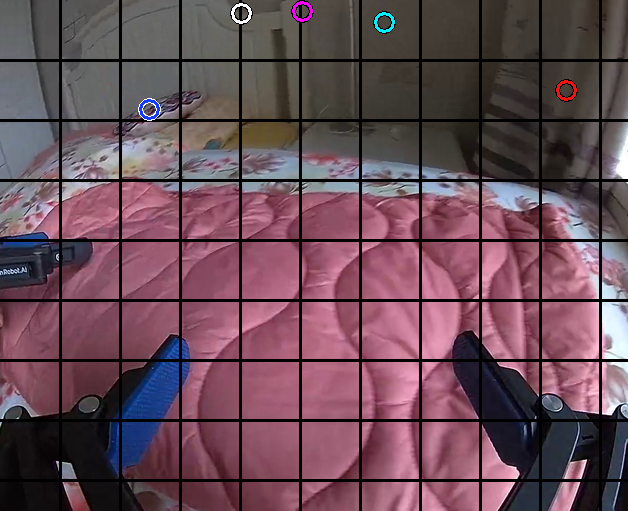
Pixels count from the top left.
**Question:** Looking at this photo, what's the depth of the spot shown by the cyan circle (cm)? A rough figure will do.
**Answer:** 81 cm

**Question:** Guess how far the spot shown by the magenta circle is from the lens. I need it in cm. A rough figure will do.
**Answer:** 82 cm

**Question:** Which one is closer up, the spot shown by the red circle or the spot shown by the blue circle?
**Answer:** The spot shown by the red circle

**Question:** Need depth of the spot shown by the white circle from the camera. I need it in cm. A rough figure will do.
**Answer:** 88 cm

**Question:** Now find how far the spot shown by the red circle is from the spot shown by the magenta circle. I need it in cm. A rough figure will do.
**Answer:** 83 cm

